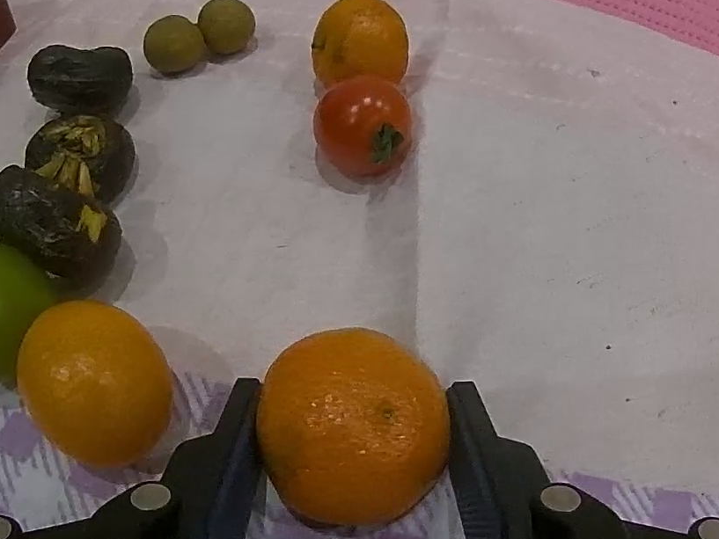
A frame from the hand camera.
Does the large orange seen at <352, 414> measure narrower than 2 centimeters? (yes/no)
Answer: No.
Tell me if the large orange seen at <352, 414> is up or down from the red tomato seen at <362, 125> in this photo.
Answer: Down.
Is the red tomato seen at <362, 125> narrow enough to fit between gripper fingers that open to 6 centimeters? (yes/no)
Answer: Yes.
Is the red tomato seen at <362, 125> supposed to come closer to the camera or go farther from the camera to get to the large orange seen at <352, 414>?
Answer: Closer.
